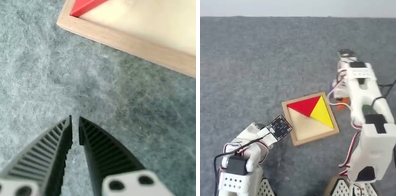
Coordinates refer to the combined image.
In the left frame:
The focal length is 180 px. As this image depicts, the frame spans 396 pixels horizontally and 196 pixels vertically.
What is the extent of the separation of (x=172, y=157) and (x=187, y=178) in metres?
0.015

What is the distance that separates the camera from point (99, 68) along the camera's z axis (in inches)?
5.68

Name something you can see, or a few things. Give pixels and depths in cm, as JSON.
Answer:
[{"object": "red triangle", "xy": [85, 6], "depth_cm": 14.2}]

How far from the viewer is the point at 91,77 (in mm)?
146

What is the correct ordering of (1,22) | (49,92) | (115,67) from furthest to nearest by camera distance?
(1,22) > (49,92) > (115,67)

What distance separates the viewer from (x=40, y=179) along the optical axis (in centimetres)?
7.5

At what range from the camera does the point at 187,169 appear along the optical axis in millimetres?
119

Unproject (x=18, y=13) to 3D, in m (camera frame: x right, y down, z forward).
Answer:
(-0.078, -0.083, 0.179)

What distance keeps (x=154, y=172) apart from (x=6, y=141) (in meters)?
0.137

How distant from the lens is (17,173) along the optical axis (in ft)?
0.257

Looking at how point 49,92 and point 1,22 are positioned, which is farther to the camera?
point 1,22

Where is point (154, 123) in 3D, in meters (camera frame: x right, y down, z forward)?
(0.038, 0.018, 0.128)

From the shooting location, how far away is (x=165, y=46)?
12.3 centimetres

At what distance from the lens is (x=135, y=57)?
0.135 meters

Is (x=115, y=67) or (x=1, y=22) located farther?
(x=1, y=22)

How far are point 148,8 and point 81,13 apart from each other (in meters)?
0.051

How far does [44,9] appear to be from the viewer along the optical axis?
0.550ft

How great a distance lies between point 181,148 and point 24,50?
0.508 ft
